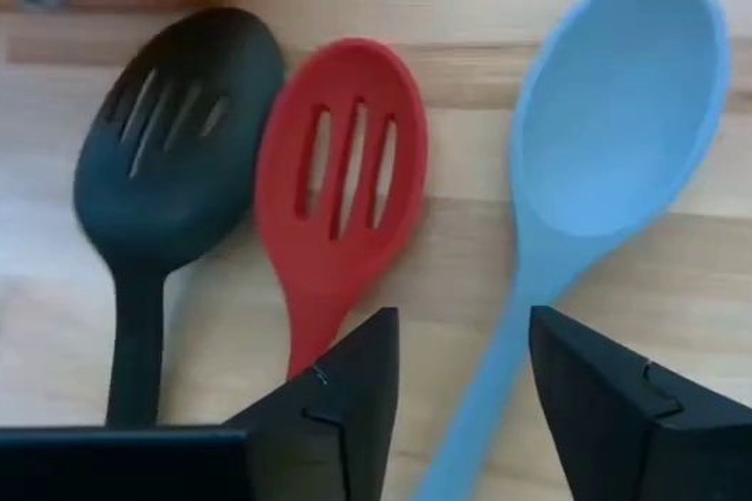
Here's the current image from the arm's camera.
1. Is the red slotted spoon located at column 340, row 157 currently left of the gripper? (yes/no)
yes
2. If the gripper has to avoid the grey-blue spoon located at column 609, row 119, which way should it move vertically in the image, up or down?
down
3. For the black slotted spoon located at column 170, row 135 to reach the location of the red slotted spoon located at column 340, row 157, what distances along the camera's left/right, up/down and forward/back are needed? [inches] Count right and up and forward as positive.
+2.1, -0.2, +0.4
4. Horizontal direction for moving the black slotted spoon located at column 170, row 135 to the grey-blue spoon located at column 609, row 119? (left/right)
right
